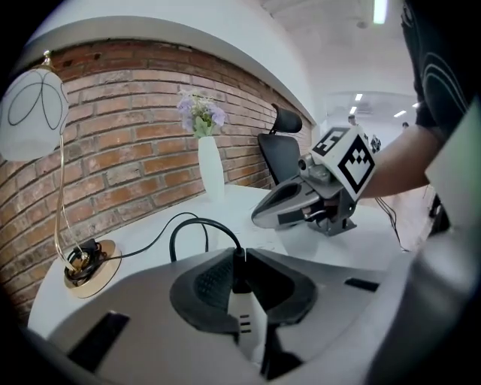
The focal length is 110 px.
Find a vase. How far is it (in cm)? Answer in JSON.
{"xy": [209, 158], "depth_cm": 33.7}
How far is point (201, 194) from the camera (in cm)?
48.1
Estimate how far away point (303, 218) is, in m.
0.145
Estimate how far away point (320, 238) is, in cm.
16.4
